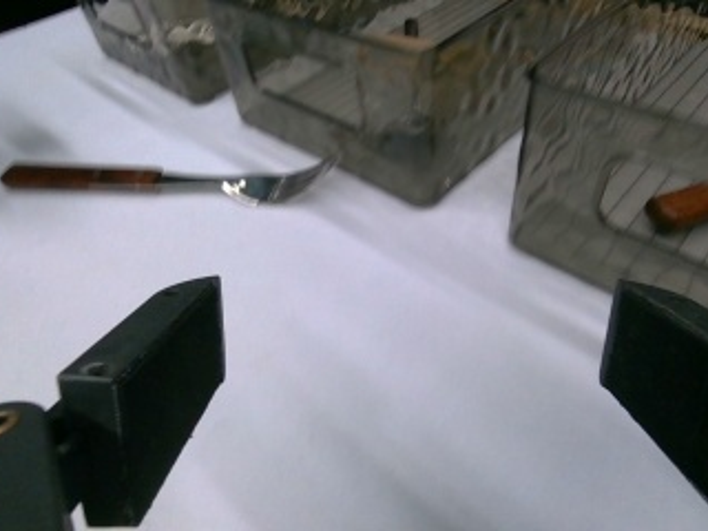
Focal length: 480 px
how far is point (113, 144) from the fork @ (162, 180) in real life
A: 3.1 centimeters
B: 2.0 centimeters
C: 4.6 centimeters
D: 6.8 centimeters
Answer: D
Between the fork @ (162, 180) and point (377, 140), which is nearer the lens?
A: point (377, 140)
B: the fork @ (162, 180)
Answer: A
Please tell me the depth of point (158, 242) as seen from the camera.
A: 23.6 centimeters
B: 33.9 centimeters
Answer: A
How far does point (34, 65) lie from the point of view of this shot?
A: 66.3 centimeters
B: 40.6 centimeters
Answer: B
Give me the depth of point (640, 248).
A: 8.4 centimeters
B: 16.3 centimeters
Answer: B
What is the distance between the camera and point (496, 34)?
A: 10.1 centimeters
B: 19.9 centimeters
Answer: B
